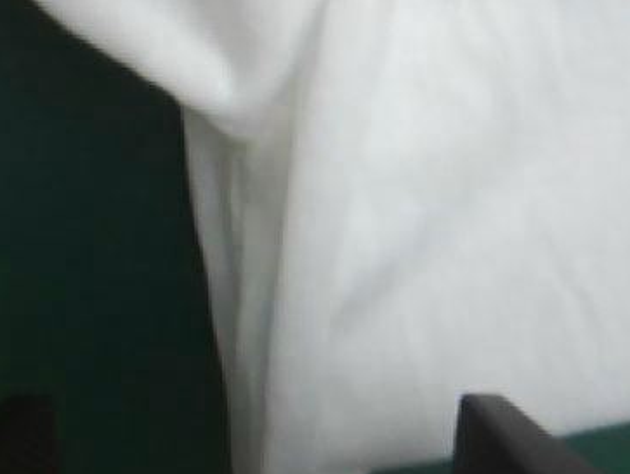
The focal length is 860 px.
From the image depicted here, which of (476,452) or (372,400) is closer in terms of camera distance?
(476,452)

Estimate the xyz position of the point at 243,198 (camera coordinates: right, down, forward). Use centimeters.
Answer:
(-1.1, -0.6, 12.9)

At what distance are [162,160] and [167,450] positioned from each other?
0.162ft

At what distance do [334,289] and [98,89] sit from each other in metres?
0.047

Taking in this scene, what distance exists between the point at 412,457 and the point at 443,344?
2.1 cm

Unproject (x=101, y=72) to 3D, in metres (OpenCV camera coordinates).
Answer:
(-0.032, -0.025, 0.127)

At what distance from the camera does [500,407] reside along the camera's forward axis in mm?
113

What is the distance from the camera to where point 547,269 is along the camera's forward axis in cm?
14.3

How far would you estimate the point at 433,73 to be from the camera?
0.429ft

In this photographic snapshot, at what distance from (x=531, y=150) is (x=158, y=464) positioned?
0.080 meters

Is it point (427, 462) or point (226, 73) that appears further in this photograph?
point (427, 462)

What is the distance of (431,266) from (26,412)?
6.6 centimetres

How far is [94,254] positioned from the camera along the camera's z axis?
13.4cm

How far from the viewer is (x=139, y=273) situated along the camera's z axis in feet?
0.444

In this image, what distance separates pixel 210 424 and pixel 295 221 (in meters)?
0.043

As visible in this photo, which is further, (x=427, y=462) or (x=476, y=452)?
(x=427, y=462)

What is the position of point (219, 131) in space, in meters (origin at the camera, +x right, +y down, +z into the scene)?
(-0.014, -0.016, 0.129)

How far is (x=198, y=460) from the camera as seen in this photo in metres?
0.145

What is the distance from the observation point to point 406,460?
0.149 m

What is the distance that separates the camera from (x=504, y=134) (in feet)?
0.445

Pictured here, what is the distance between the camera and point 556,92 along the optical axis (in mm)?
135
